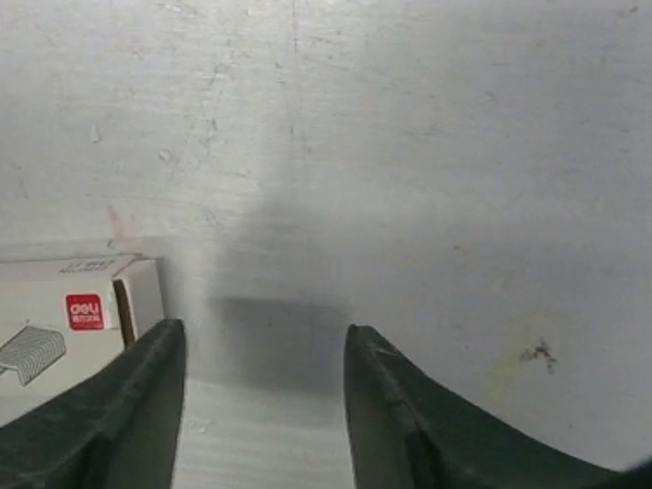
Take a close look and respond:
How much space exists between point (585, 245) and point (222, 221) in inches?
3.10

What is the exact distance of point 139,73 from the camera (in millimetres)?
148

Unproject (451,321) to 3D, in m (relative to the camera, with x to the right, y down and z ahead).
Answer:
(0.028, 0.017, 0.156)

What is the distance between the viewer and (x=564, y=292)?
0.494 ft

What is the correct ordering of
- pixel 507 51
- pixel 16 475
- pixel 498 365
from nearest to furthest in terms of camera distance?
1. pixel 16 475
2. pixel 507 51
3. pixel 498 365

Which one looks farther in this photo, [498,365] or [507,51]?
[498,365]

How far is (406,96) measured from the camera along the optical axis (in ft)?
0.467

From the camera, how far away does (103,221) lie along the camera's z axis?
160mm

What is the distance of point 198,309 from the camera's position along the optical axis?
164 millimetres

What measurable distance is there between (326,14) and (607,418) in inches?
4.27

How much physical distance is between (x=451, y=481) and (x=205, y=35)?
10.9 cm

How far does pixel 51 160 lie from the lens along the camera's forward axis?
0.516 ft

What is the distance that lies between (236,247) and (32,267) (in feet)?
0.165

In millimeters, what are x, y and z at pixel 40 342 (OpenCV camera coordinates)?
(-66, 23, 152)

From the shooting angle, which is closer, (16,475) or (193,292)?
(16,475)

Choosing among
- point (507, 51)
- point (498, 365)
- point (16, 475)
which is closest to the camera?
point (16, 475)

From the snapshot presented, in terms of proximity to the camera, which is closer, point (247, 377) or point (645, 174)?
point (645, 174)

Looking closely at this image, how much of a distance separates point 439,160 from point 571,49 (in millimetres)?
33

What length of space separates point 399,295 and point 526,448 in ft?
0.248

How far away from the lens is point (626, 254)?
14.6 cm

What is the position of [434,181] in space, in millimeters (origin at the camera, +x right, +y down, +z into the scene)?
(23, -13, 147)

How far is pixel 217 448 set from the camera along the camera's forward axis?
17.5 centimetres

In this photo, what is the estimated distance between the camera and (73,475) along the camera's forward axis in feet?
0.215
